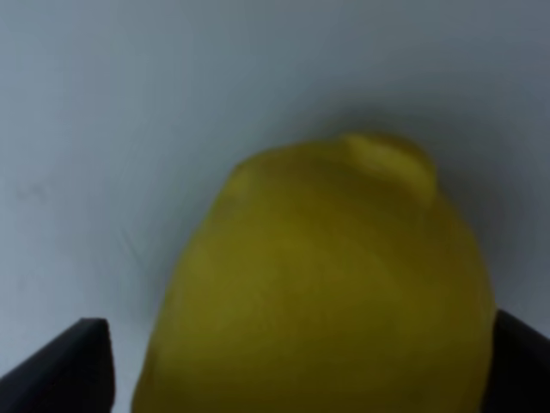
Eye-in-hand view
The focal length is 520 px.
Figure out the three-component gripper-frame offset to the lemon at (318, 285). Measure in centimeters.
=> 0.3cm to the right; 2.9cm up; 2.3cm back.
